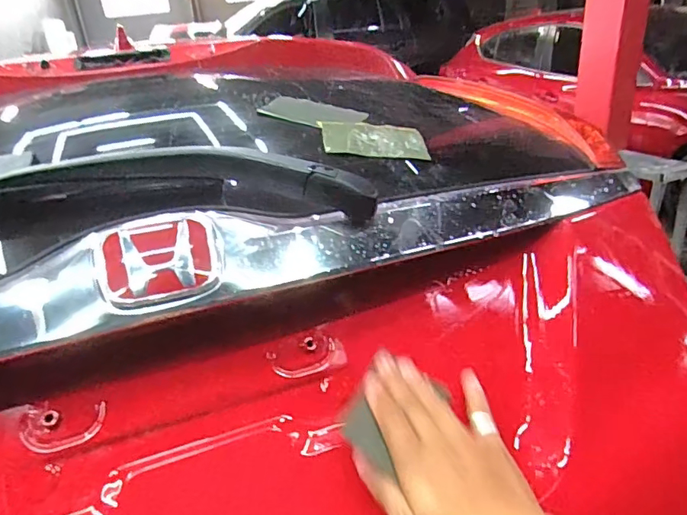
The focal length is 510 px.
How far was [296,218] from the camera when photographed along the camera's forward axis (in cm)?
46.4

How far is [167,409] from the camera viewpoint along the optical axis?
414 mm

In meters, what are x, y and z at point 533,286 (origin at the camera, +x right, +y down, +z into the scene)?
(0.183, 0.028, 0.492)

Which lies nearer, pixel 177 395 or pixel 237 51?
pixel 177 395

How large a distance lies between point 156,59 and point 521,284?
65.7 centimetres

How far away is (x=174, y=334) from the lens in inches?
16.88

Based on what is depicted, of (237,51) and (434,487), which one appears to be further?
(237,51)

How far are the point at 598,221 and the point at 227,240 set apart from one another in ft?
1.364

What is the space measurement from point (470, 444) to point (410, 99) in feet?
1.655

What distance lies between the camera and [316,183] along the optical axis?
0.452 m

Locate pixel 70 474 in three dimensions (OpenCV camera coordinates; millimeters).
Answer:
(-205, 163, 384)

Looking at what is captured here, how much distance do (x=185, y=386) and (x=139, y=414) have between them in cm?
4.0

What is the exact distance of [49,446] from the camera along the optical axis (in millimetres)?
387

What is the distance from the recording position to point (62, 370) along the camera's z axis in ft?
1.317

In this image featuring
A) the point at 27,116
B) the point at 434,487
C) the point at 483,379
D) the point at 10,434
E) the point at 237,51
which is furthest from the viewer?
the point at 237,51

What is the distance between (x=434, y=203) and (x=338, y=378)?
0.194 metres

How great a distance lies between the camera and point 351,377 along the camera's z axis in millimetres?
449

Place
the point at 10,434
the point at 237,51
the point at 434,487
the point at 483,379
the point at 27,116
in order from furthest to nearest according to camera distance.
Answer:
the point at 237,51
the point at 27,116
the point at 483,379
the point at 10,434
the point at 434,487

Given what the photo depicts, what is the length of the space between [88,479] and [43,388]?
0.079m

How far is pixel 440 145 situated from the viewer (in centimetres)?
59.0

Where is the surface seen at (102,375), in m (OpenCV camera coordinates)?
(-0.195, 0.096, 0.413)

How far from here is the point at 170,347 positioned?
0.428m

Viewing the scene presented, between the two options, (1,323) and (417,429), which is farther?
(1,323)
